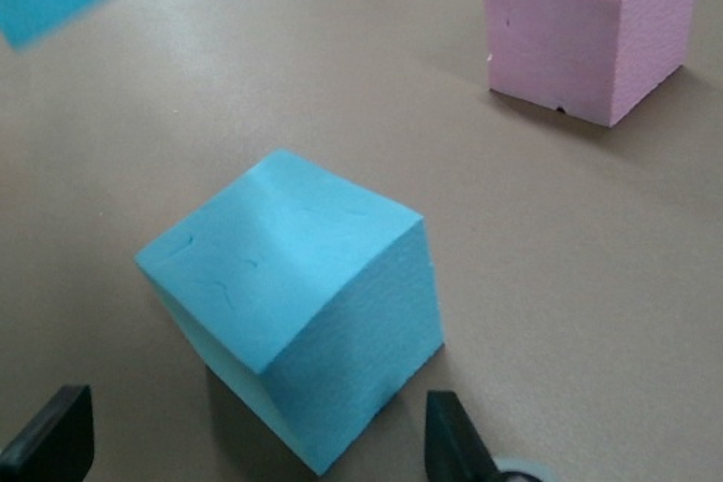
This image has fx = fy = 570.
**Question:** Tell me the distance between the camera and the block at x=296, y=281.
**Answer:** Roughly 14.8 centimetres.

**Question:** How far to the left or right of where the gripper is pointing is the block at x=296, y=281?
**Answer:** Right: 0.9 centimetres.

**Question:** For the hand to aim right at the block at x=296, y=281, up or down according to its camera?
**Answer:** Up.

